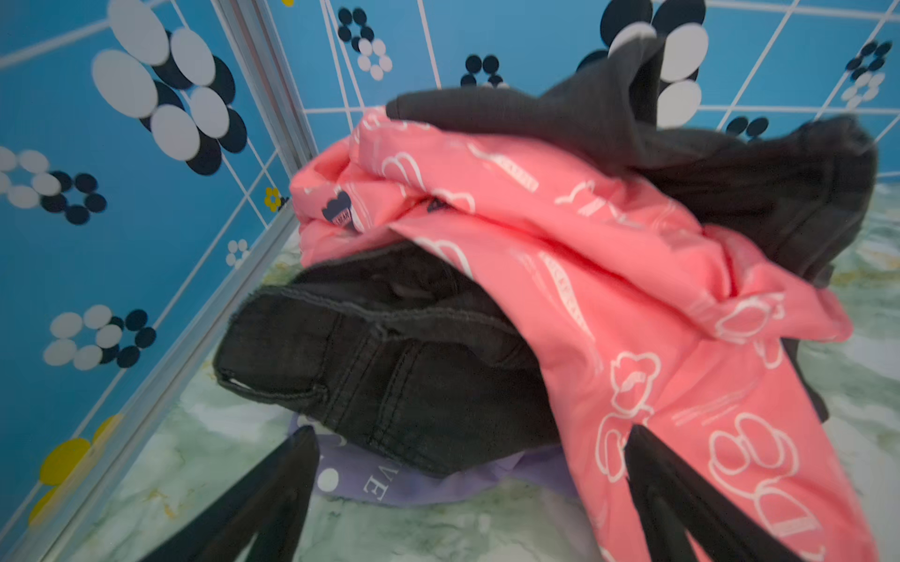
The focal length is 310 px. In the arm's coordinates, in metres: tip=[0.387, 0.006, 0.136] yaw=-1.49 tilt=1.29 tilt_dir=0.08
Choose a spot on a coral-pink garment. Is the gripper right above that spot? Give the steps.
Coral-pink garment: pixel (651, 309)
Spot straight below the gripper: (465, 530)
Gap right in the picture: about 0.079 m
Gap up in the picture: about 0.050 m
Picture right, in the arm's axes = (cos(yaw), sin(yaw)) = (cos(-1.49), sin(-1.49)) = (0.081, -0.997)
Picture up, in the arm's axes = (-sin(yaw), cos(yaw)) = (0.997, 0.081)
Move = gap right * picture right + gap up * picture up = 0.079 * (0.081, -0.997) + 0.050 * (0.997, 0.081) = (0.056, -0.075) m
New position = tip + move = (0.387, 0.006) + (0.056, -0.075) = (0.443, -0.069) m
Length of the move = sqrt(0.056^2 + (-0.075)^2) = 0.094 m
Lined up (within 0.02 m)? 0.094 >= 0.02, so no
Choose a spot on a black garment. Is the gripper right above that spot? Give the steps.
Black garment: pixel (382, 346)
Spot straight below the gripper: (465, 530)
Gap right in the picture: about -0.049 m
Gap up in the picture: about 0.075 m
Picture right, in the arm's axes = (cos(yaw), sin(yaw)) = (cos(-1.49), sin(-1.49)) = (0.081, -0.997)
Picture up, in the arm's axes = (-sin(yaw), cos(yaw)) = (0.997, 0.081)
Move = gap right * picture right + gap up * picture up = -0.049 * (0.081, -0.997) + 0.075 * (0.997, 0.081) = (0.071, 0.055) m
New position = tip + move = (0.387, 0.006) + (0.071, 0.055) = (0.458, 0.061) m
Length of the move = sqrt(0.071^2 + 0.055^2) = 0.090 m
Lined up (within 0.02 m)? 0.090 >= 0.02, so no
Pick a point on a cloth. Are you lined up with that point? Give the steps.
Cloth: pixel (357, 475)
Spot straight below the gripper: (465, 530)
Gap right in the picture: about -0.058 m
Gap up in the picture: about 0.019 m
Picture right, in the arm's axes = (cos(yaw), sin(yaw)) = (cos(-1.49), sin(-1.49)) = (0.081, -0.997)
Picture up, in the arm's axes = (-sin(yaw), cos(yaw)) = (0.997, 0.081)
Move = gap right * picture right + gap up * picture up = -0.058 * (0.081, -0.997) + 0.019 * (0.997, 0.081) = (0.014, 0.059) m
New position = tip + move = (0.387, 0.006) + (0.014, 0.059) = (0.401, 0.065) m
Length of the move = sqrt(0.014^2 + 0.059^2) = 0.061 m
Lined up (within 0.02 m)? 0.061 >= 0.02, so no
